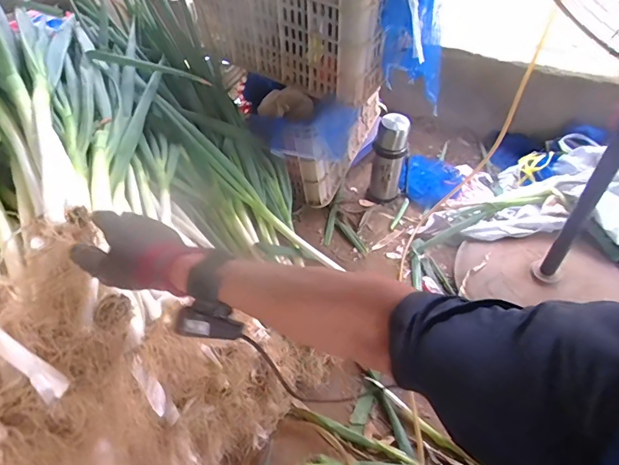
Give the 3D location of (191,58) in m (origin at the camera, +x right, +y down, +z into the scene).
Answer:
(-0.305, -0.448, 1.079)

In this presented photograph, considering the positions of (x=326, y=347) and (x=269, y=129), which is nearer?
(x=326, y=347)

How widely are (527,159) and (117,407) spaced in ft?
4.273

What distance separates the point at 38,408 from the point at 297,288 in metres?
0.313

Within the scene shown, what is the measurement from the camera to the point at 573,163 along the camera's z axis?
1241 millimetres

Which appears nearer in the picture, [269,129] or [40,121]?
[40,121]

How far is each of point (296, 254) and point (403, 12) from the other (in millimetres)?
617

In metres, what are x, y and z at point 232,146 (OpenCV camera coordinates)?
(-0.188, -0.210, 1.024)

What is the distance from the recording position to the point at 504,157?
1.354m

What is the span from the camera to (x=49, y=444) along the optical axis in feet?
1.453

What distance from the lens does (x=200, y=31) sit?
3.779 feet

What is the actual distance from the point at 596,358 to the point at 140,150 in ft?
3.028

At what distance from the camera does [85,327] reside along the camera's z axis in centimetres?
49.3

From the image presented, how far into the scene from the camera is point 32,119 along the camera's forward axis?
0.655 meters

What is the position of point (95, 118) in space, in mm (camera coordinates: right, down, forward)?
(-407, -217, 795)

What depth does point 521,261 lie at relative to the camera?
1129 millimetres

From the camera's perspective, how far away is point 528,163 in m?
1.321

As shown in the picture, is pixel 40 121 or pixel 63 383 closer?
pixel 63 383

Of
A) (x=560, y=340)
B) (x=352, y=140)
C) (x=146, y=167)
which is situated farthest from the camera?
(x=352, y=140)

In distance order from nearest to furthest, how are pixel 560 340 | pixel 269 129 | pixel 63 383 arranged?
pixel 560 340 < pixel 63 383 < pixel 269 129

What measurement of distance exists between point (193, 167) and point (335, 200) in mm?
489

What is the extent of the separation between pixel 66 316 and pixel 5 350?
0.222 feet

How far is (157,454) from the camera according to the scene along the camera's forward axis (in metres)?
0.674
